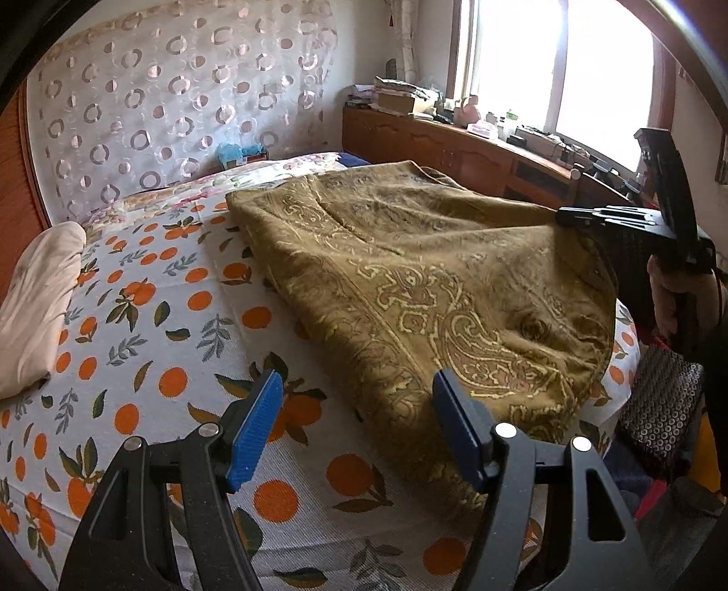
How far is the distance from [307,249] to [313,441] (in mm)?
120

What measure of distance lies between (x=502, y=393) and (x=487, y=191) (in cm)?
144.6

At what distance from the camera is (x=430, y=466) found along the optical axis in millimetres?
94

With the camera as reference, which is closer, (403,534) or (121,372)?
(403,534)

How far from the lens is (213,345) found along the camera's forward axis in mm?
158

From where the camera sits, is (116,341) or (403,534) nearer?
(403,534)

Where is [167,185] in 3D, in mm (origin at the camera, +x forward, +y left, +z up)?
(1470, 1288, 818)

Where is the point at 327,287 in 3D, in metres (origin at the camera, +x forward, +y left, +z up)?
(0.157, 0.016, 0.010)

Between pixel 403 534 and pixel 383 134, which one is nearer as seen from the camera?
pixel 403 534

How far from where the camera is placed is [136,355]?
0.143 metres

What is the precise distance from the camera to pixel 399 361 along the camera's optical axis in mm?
122

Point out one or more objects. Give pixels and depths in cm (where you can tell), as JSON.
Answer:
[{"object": "orange-print sheet", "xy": [150, 318], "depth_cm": 16.7}, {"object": "olive-gold patterned cloth", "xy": [423, 273], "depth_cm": 16.7}, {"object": "dark patterned bag", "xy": [660, 409]}, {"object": "folded beige garment", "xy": [37, 305]}]

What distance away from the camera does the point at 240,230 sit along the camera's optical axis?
25.2 cm

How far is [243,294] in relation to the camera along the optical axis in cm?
19.2

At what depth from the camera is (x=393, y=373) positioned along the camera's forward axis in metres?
0.117

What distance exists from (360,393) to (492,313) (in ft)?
0.300

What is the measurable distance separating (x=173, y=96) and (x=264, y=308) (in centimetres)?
196.2

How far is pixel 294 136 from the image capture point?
1.801 meters
